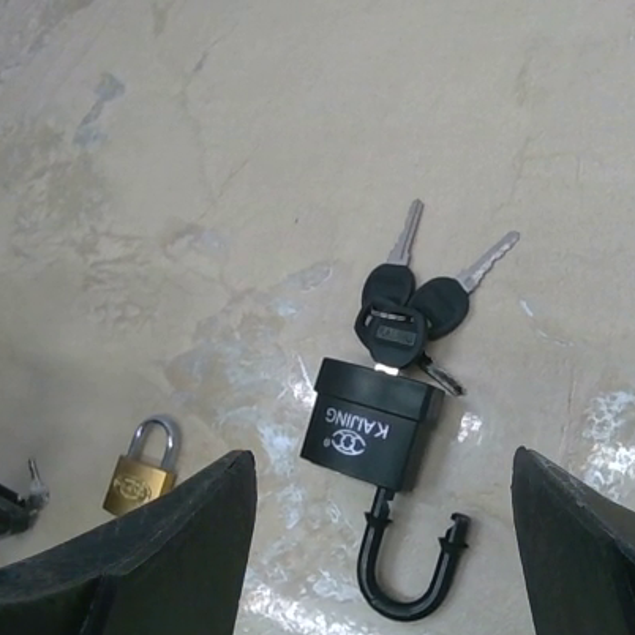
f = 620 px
> In a horizontally flipped copy of this photo, which side of the silver key at x=471, y=275 would the black padlock at x=371, y=417 be on: right or left?
Right
> If a robot mixed up left and right and fetched what it thought was the right one of the brass padlock at x=141, y=482 and the black padlock at x=371, y=417 in this image, which would it bring, the brass padlock at x=141, y=482 or the black padlock at x=371, y=417?
The brass padlock
> If the robot turned its wrist camera as little as possible so that the silver key at x=471, y=275 just slipped out of view, would it turn right or left?
Left
> If you trim the photo inward from its left edge, which gets cut off first, the brass padlock at x=141, y=482 or the thin metal key at x=390, y=283?
The brass padlock
